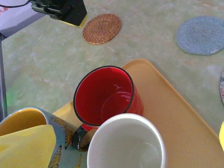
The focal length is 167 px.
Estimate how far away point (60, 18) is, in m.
0.31
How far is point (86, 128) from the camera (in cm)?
21.5
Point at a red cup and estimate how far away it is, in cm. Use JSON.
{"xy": [105, 95], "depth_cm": 29.7}
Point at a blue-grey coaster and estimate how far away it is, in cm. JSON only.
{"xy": [203, 35], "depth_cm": 34.1}
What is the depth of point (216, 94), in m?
0.28
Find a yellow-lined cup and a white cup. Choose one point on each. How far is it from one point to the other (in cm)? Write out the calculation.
Yellow-lined cup: at (18, 119), depth ~ 21.5 cm
White cup: at (126, 142), depth ~ 23.3 cm
Offset across the image ~ 14.7 cm
Depth offset = 23.3 - 21.5 = 1.8 cm
Distance = sqrt(offset across the image**2 + depth offset**2) = sqrt(14.7**2 + 1.8**2) = 14.8 cm
